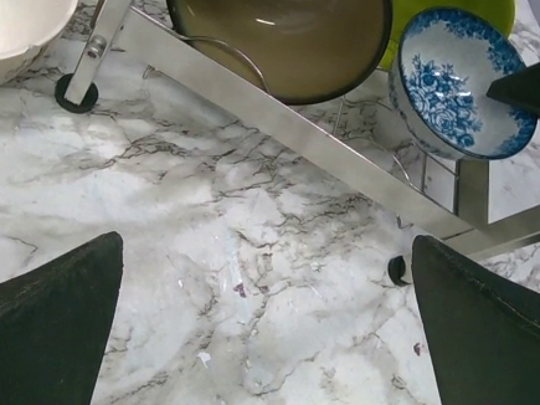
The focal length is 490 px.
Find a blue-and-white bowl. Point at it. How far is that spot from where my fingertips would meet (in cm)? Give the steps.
Where the fingertips would meet: pixel (266, 246), depth ≈ 14.9 cm
Blue-and-white bowl: pixel (451, 54), depth ≈ 35.6 cm
Ahead = object depth - fingertip depth = 35.6 - 14.9 = 20.7 cm
Right of the fingertips ≈ 12.6 cm
Down from the fingertips ≈ -11.5 cm
Total distance = √(ahead² + right² + down²) = √(20.7² + 12.6² + (-11.5)²) = 26.8 cm
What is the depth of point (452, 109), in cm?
34.8
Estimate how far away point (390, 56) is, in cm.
39.8
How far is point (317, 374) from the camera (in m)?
0.310
